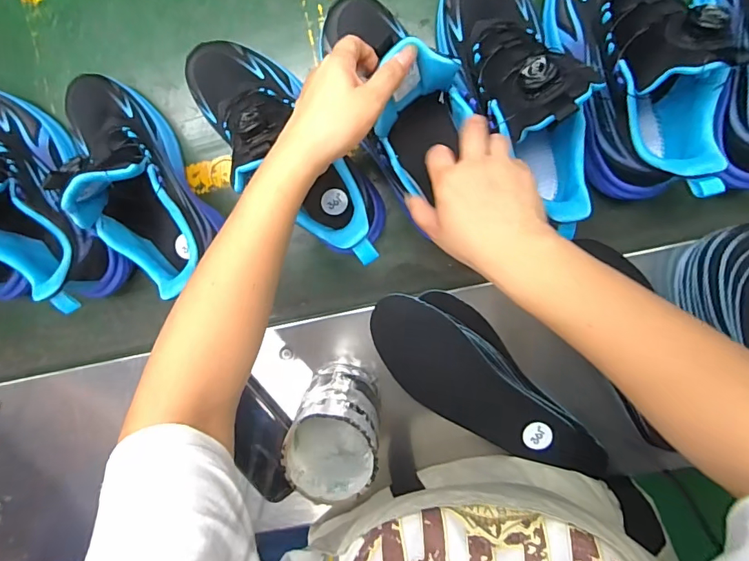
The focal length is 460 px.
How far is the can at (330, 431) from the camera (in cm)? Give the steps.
Endpoints: (340, 356), (330, 505)
Physical size: about 14.5 cm
Size in pixels = sqrt((340 - 330)^2 + (505 - 356)^2) = 149 px
Distance = focal length * physical size / size in pixels = 460 * 14.5 / 149 = 44.8 cm
